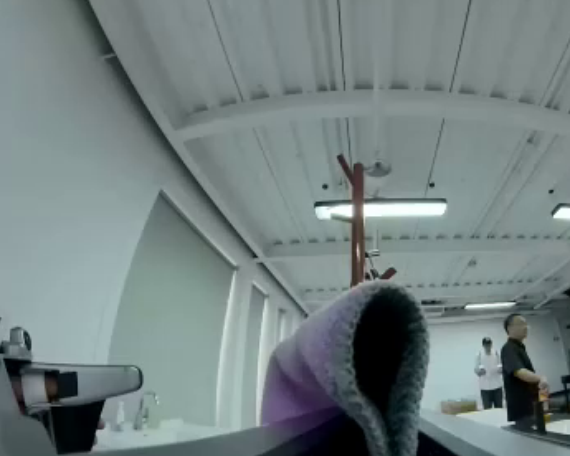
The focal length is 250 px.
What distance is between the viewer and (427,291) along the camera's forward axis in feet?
12.429

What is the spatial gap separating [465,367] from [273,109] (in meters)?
5.033

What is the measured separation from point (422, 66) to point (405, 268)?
2.846m

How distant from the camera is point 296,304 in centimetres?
455.9

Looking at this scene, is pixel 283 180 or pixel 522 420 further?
pixel 283 180

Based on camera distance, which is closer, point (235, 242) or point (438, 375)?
point (235, 242)

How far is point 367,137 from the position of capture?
1.882m

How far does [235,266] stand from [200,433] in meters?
1.952

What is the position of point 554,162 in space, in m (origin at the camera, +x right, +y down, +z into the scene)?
(2.268, -0.777, 1.404)

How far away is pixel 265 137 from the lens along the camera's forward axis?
207.8cm

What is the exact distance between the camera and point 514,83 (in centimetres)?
115.5

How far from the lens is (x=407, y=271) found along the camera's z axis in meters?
3.503

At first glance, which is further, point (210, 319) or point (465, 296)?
point (465, 296)

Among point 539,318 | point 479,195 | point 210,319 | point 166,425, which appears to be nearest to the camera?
point 166,425

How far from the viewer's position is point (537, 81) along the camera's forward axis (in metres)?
1.062

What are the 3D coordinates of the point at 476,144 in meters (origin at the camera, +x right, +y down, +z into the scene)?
(1.439, -0.765, 1.610)

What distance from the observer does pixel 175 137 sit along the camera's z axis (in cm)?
192.9

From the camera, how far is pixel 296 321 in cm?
443.4

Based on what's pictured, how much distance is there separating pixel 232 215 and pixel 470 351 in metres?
4.705

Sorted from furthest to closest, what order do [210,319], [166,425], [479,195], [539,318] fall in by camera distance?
1. [539,318]
2. [210,319]
3. [479,195]
4. [166,425]

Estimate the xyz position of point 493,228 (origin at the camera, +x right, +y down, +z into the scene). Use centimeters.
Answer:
(243.1, -11.4, 231.6)

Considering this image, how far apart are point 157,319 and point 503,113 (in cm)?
288.7

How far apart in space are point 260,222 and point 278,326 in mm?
1979
